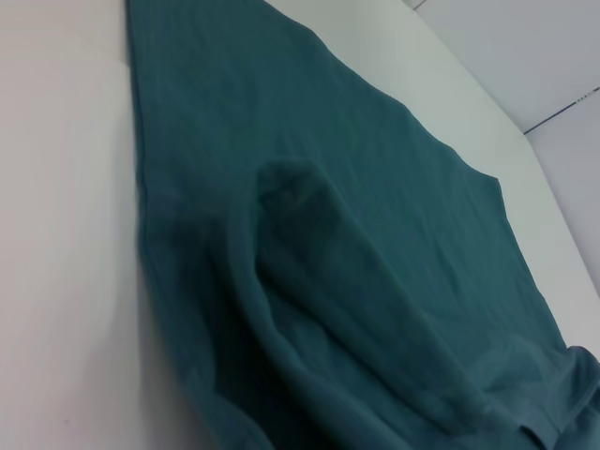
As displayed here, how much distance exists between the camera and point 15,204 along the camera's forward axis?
20.4 centimetres

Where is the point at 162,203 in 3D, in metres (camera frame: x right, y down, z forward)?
(-0.058, -0.011, 0.256)

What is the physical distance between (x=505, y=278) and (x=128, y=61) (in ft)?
1.381

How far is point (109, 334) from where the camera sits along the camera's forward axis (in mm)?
206

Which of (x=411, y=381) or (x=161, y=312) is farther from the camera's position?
(x=411, y=381)

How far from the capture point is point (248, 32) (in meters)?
0.404

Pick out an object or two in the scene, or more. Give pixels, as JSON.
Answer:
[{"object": "shirt", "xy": [375, 235]}]

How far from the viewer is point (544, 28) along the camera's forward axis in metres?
0.920

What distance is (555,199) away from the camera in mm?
998

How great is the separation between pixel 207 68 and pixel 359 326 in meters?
0.176

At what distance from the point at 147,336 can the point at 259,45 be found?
0.256 m

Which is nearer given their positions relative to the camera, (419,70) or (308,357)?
(308,357)

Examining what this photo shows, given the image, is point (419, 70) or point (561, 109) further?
point (561, 109)

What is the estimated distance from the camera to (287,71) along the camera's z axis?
1.383 feet

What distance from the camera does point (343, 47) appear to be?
55.3 cm

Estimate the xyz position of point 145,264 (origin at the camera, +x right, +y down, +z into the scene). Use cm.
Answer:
(-6.1, 1.5, 23.5)

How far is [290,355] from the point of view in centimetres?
24.9

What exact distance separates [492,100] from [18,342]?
961mm
